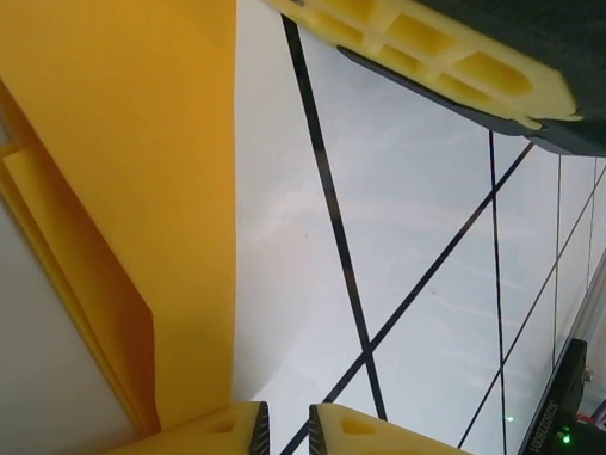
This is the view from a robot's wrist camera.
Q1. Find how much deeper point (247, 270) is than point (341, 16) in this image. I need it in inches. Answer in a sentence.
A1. Point (247, 270) is 1.0 inches farther back.

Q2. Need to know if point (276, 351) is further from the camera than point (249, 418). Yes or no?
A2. Yes.

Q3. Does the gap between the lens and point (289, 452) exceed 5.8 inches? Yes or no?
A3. No.

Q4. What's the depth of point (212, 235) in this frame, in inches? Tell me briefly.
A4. Around 3.3 inches.

